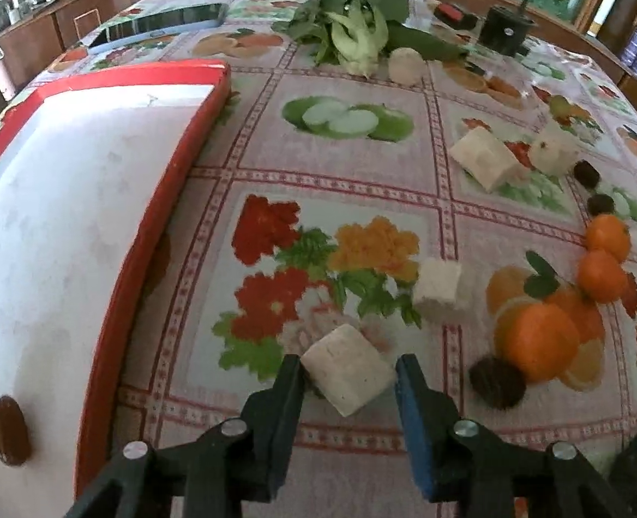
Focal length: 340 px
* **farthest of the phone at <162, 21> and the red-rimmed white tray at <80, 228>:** The phone.
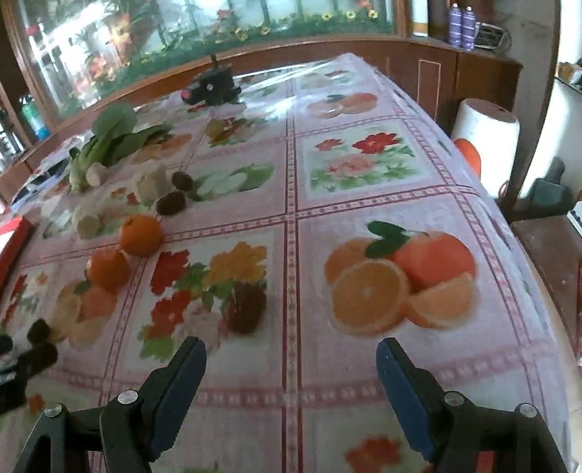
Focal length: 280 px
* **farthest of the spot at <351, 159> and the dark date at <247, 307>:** The spot at <351, 159>.
